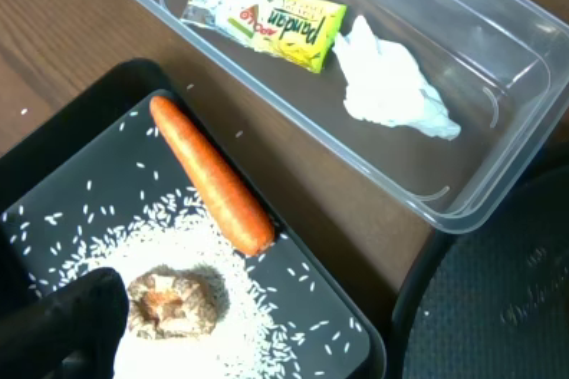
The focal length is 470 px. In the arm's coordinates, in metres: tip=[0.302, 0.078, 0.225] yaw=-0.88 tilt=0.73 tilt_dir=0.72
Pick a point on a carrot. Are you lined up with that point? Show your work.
Carrot: pixel (236, 211)
Where the gripper would land if lowered vertically: (353, 265)
Error right in the picture ≈ -0.078 m
Error up in the picture ≈ 0.033 m
Picture right, in the arm's axes = (cos(yaw), sin(yaw)) = (cos(-0.88), sin(-0.88)) = (0.637, -0.771)
Picture up, in the arm's axes = (-sin(yaw), cos(yaw)) = (0.771, 0.637)
Move = error right * picture right + error up * picture up = -0.078 * (0.637, -0.771) + 0.033 * (0.771, 0.637) = (-0.024, 0.081) m
Goal = tip + move = (0.302, 0.078) + (-0.024, 0.081) = (0.278, 0.159) m
Length of the move = sqrt((-0.024)^2 + 0.081^2) = 0.084 m
Lined up (within 0.02 m)? 0.084 >= 0.02, so no
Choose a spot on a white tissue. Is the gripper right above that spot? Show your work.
White tissue: pixel (392, 98)
Where the gripper would land if lowered vertically: (353, 265)
Error right in the picture ≈ 0.026 m
Error up in the picture ≈ 0.108 m
Picture right, in the arm's axes = (cos(yaw), sin(yaw)) = (cos(-0.88), sin(-0.88)) = (0.637, -0.771)
Picture up, in the arm's axes = (-sin(yaw), cos(yaw)) = (0.771, 0.637)
Move = error right * picture right + error up * picture up = 0.026 * (0.637, -0.771) + 0.108 * (0.771, 0.637) = (0.100, 0.049) m
Goal = tip + move = (0.302, 0.078) + (0.100, 0.049) = (0.402, 0.127) m
Length of the move = sqrt(0.100^2 + 0.049^2) = 0.111 m
Lined up (within 0.02 m)? 0.111 >= 0.02, so no
